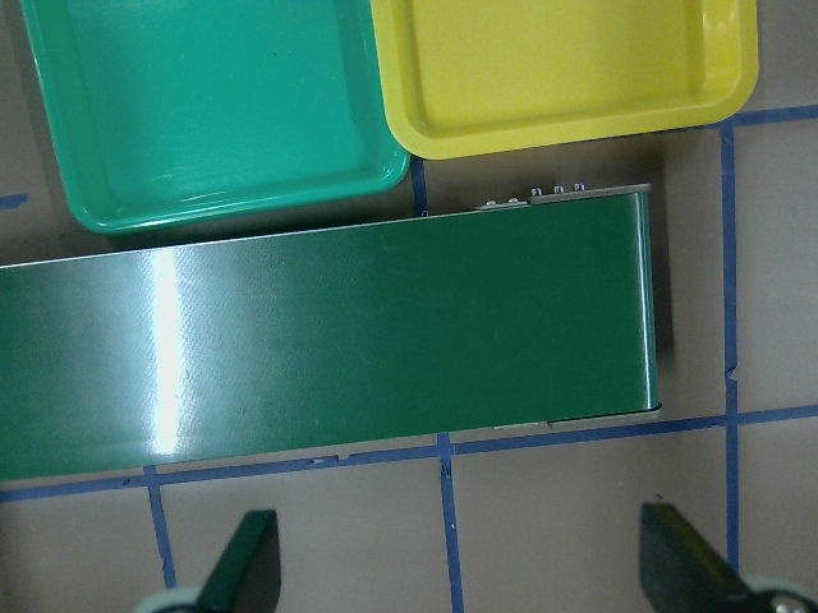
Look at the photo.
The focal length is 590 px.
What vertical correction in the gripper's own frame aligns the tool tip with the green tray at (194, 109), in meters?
0.172 up

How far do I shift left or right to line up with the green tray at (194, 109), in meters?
0.174 to the left

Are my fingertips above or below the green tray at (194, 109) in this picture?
below

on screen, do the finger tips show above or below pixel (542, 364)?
below

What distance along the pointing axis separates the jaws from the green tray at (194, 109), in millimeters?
302

